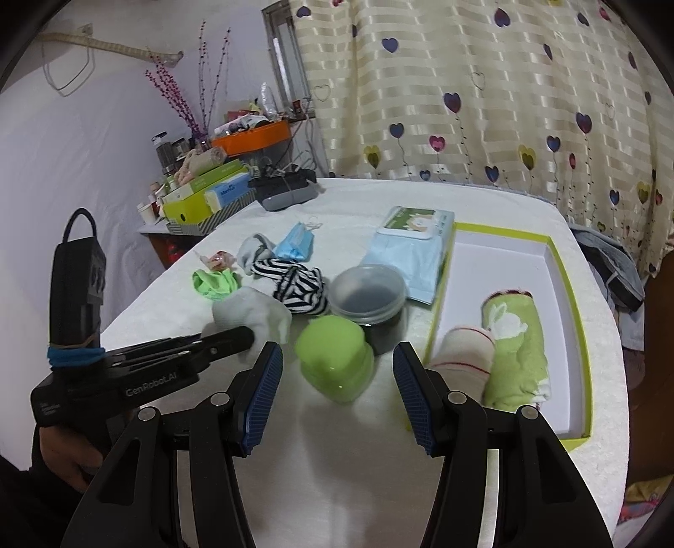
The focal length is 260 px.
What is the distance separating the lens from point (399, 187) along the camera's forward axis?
55.4 cm

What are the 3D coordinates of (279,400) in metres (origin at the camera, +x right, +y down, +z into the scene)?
(-0.051, 0.107, 0.216)

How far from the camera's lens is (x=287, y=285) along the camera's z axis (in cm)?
29.9

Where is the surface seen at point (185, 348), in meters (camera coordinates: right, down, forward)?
(-0.096, 0.042, 0.144)

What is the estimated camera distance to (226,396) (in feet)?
0.249

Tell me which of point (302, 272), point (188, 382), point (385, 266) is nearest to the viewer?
point (188, 382)

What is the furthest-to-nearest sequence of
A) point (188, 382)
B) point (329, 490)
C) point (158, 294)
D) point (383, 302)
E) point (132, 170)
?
1. point (132, 170)
2. point (158, 294)
3. point (383, 302)
4. point (329, 490)
5. point (188, 382)

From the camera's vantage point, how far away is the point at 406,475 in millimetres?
144

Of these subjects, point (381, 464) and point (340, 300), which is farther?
point (340, 300)

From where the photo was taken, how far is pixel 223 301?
0.198 metres

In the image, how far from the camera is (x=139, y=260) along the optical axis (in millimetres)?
997

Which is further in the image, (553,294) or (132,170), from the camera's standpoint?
(132,170)

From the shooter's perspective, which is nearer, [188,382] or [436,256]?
[188,382]

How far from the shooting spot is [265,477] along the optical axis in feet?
0.519

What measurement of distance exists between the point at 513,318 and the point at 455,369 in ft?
0.272

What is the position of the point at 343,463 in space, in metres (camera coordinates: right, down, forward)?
(0.006, 0.136, 0.162)

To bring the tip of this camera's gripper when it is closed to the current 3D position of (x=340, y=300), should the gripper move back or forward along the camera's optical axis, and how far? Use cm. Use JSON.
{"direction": "forward", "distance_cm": 9.4}

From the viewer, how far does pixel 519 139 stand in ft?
1.672

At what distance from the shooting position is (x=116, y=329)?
34.7 centimetres

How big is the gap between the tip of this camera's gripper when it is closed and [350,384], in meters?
0.069

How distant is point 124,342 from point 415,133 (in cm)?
84.2

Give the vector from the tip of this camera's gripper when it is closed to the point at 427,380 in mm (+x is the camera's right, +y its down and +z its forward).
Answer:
(33, -1, -43)

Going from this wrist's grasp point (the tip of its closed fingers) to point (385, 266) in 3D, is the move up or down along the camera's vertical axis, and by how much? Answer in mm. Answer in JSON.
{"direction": "up", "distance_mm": 52}

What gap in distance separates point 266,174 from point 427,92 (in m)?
0.507

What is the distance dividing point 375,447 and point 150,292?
1.578 feet

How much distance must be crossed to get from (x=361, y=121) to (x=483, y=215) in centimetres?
47.8

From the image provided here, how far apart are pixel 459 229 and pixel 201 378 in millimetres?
382
